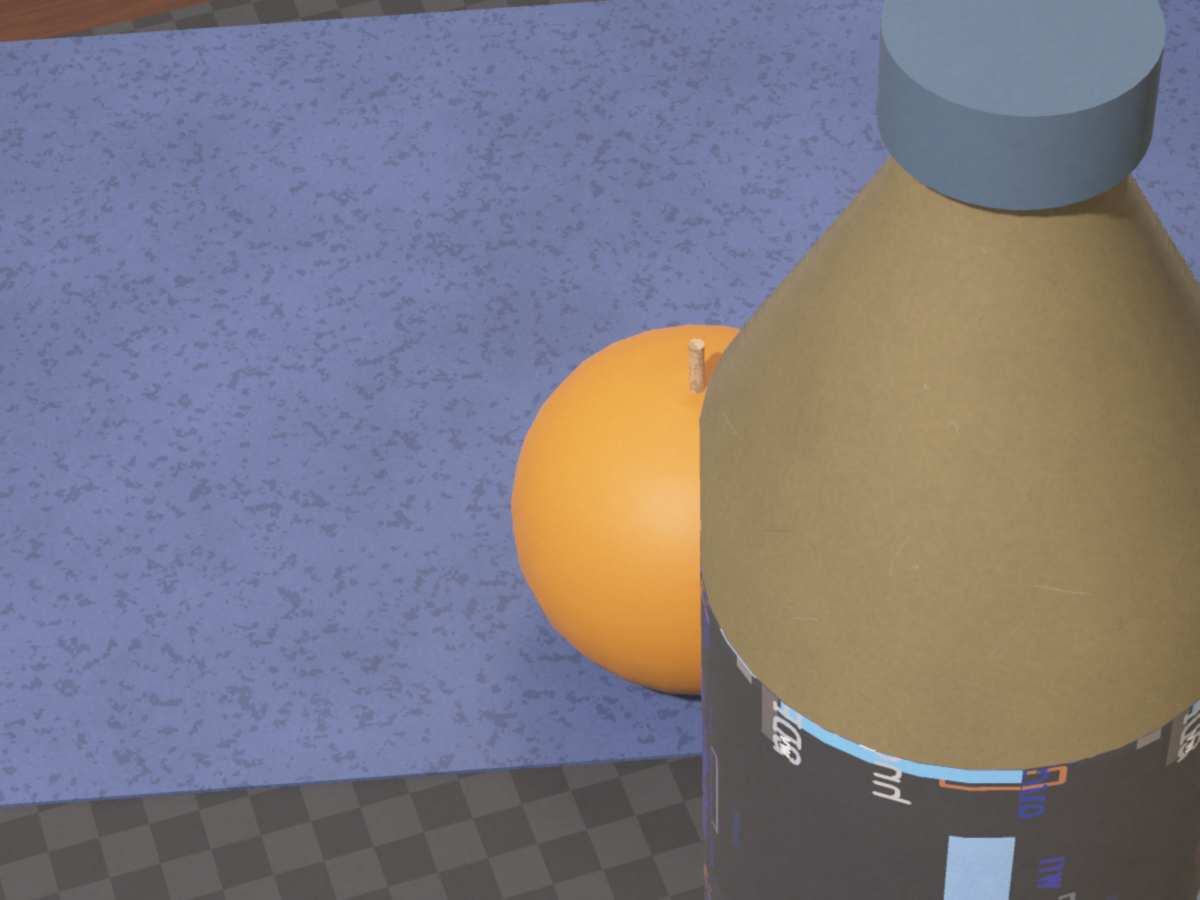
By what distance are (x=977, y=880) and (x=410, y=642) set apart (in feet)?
0.593

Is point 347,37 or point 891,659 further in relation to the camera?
point 347,37

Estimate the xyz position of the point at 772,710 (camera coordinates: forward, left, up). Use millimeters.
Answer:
(379, -21, -32)

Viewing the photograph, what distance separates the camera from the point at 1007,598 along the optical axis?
350mm

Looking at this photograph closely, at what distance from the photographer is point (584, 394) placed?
51.0 cm

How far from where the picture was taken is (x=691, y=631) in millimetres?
500

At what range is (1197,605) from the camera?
0.357 meters

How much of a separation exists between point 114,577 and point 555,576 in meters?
0.094

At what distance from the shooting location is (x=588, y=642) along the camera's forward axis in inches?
20.16

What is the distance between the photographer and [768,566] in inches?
14.23

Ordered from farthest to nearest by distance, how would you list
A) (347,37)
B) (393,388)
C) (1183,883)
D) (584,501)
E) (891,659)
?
(347,37), (393,388), (584,501), (1183,883), (891,659)

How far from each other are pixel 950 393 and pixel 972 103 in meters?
0.037

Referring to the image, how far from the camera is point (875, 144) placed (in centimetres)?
63.0

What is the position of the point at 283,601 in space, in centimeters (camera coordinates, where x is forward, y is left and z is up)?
(55.2, 5.6, -2.7)

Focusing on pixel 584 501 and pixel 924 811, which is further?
pixel 584 501

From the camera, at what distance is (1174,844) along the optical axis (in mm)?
395

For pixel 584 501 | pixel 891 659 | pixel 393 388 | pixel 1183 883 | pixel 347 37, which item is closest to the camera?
pixel 891 659

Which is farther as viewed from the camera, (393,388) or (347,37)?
(347,37)

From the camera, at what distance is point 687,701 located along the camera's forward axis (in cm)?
53.4

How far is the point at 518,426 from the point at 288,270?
63 mm

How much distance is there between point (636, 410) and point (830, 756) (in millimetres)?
136

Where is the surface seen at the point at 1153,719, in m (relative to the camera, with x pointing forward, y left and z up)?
(0.369, -0.066, -0.032)

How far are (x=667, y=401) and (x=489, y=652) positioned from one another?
66 mm
